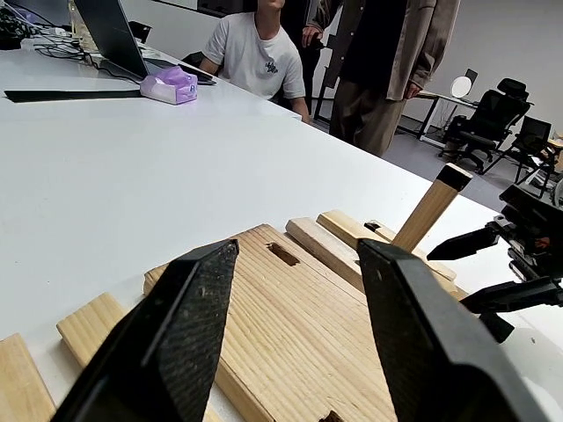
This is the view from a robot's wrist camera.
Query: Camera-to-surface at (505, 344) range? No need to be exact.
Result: It's about 273 millimeters away.
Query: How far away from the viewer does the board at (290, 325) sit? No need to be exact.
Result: Maybe 197 millimeters.
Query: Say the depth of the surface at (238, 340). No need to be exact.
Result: 176 millimeters, roughly.
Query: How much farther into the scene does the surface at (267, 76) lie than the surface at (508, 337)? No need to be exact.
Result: Around 866 millimeters deeper.
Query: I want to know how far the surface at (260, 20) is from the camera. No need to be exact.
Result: It's 1079 millimeters away.
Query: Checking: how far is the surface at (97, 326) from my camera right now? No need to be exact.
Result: It's about 170 millimeters away.
